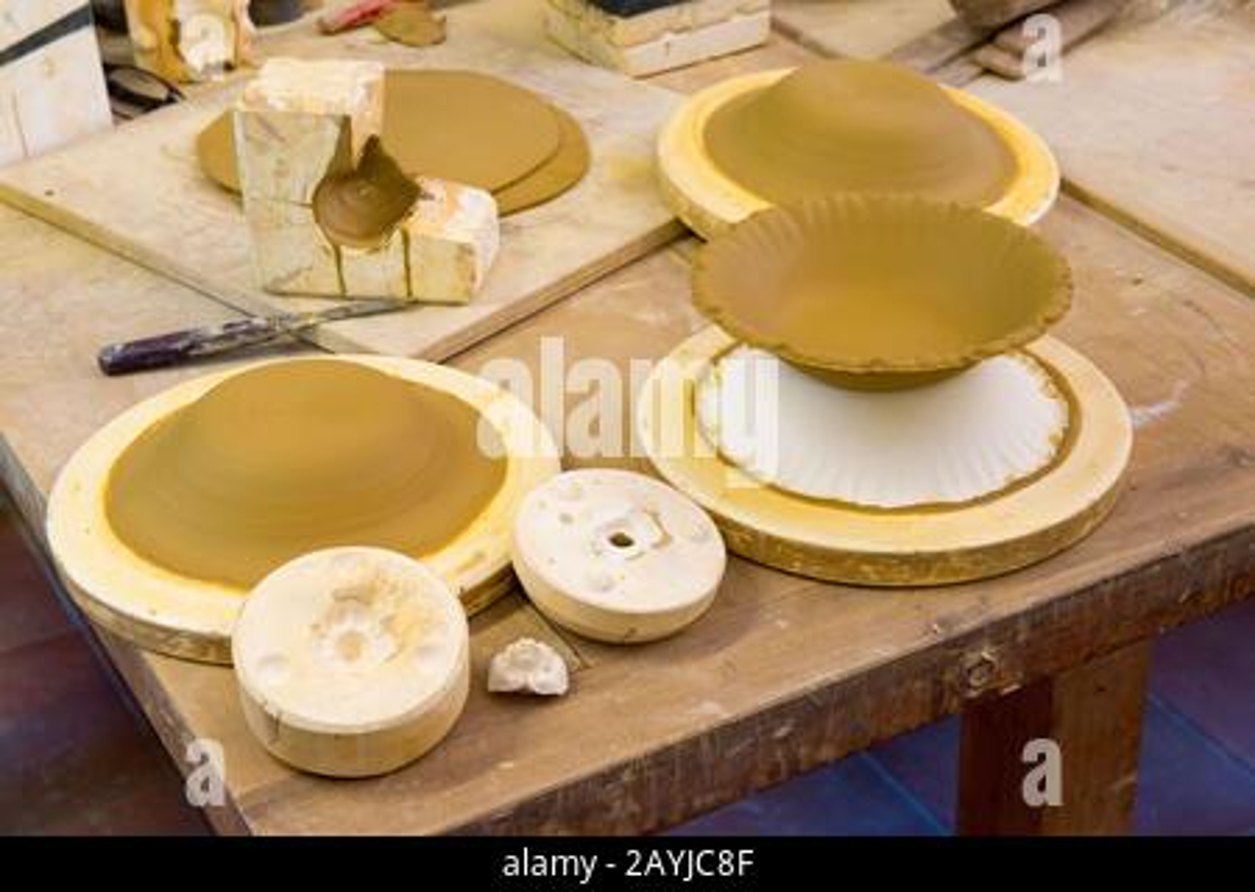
| depth to the yellow-rimmed plaster mold at 216,603 (cm) | 180 |
| measured depth of the brown clay disc at 299,472 (cm) | 183 |
| the wooden handled tool at 227,335 / the yellow-rimmed plaster mold at 216,603 distance (cm) | 34 |
